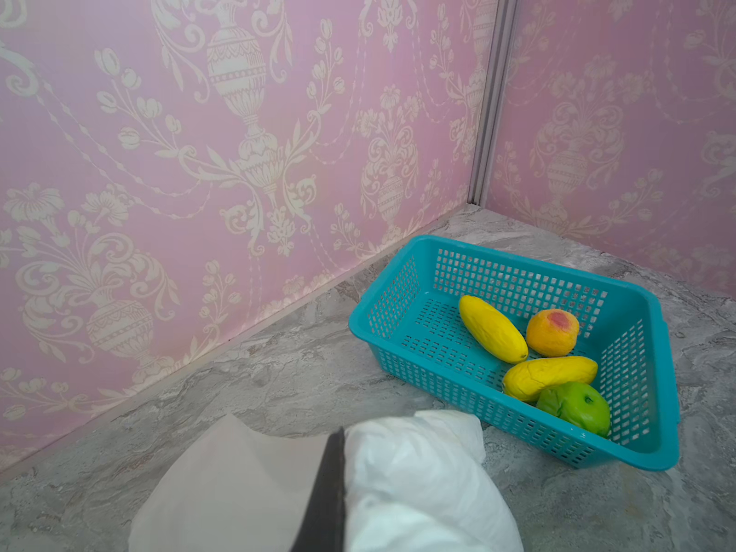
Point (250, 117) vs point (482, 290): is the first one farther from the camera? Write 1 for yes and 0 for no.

0

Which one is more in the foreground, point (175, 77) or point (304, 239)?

Point (175, 77).

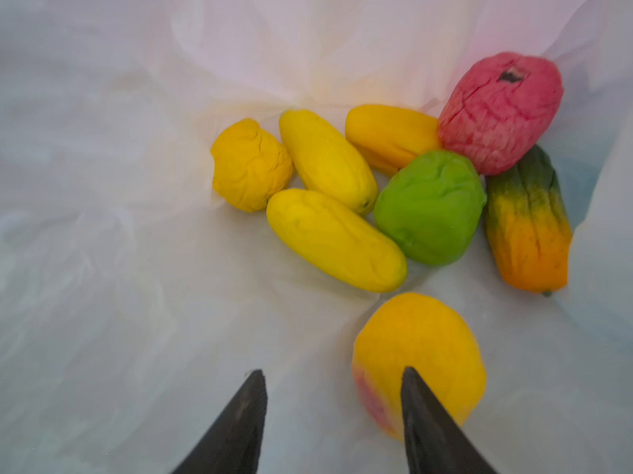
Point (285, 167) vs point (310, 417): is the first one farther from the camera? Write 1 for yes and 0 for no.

1

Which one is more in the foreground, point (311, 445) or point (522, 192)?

Point (311, 445).

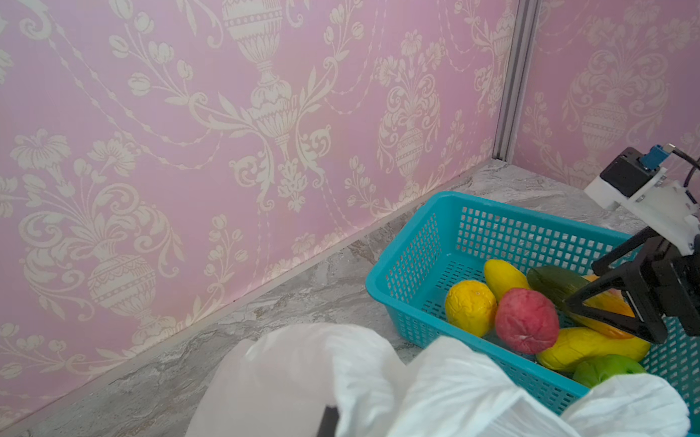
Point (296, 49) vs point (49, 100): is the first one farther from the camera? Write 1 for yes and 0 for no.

1

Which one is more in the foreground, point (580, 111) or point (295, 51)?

Point (295, 51).

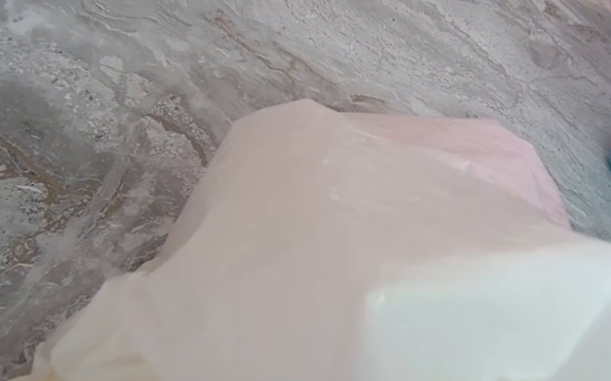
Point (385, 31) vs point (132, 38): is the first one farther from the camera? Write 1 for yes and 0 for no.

1

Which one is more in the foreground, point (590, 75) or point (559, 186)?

Point (559, 186).

